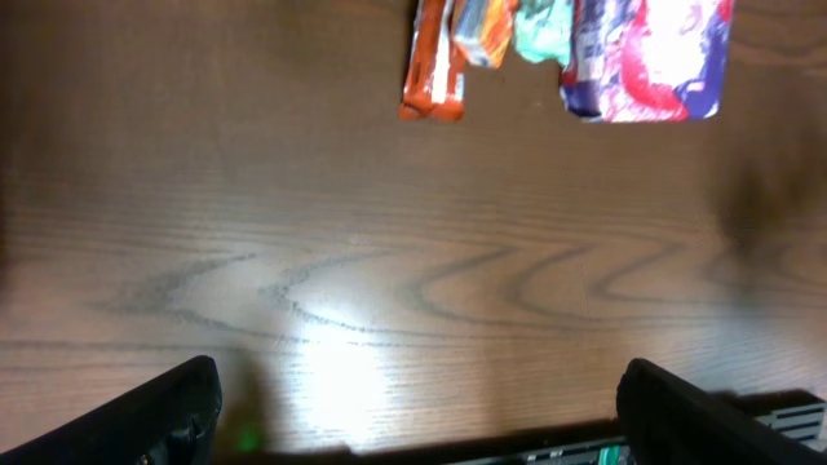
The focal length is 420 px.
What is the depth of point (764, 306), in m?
0.487
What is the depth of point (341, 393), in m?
0.378
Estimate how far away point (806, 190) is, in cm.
46.3
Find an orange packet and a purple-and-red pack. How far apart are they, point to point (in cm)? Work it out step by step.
Orange packet: pixel (434, 82), depth ~ 30.9 cm
Purple-and-red pack: pixel (644, 71), depth ~ 31.3 cm
Gap across the image ~ 15.8 cm
Depth gap = 31.3 - 30.9 = 0.4 cm
Total distance = sqrt(gap across the image**2 + depth gap**2) = sqrt(15.8**2 + 0.4**2) = 15.8 cm
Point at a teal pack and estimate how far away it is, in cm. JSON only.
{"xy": [544, 18], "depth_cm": 29.9}
